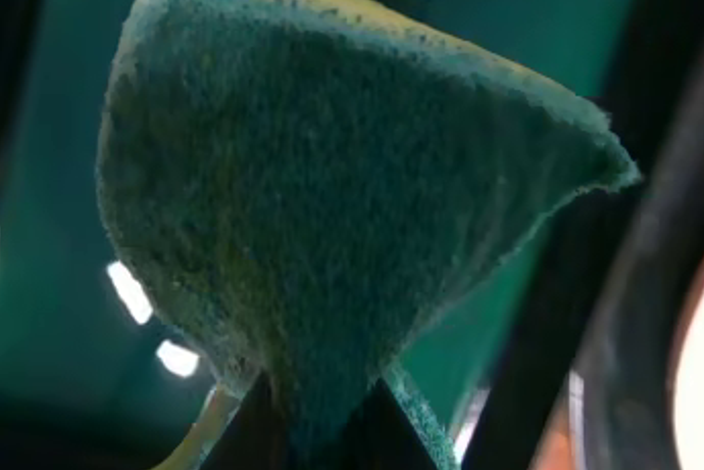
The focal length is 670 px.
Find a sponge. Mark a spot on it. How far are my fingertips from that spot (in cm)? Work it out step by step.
Where the fingertips would meet: pixel (312, 405), depth ≈ 9.5 cm
Sponge: pixel (343, 158), depth ≈ 7.9 cm
Forward = object depth − fingertip depth = 7.9 − 9.5 = -1.6 cm
Right of the fingertips ≈ 0.4 cm
Down from the fingertips ≈ -3.5 cm
Total distance = √(forward² + right² + down²) = √((-1.6)² + 0.4² + (-3.5)²) = 3.9 cm
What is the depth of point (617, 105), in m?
0.204
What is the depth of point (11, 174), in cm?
20.5
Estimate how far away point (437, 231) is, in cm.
8.1
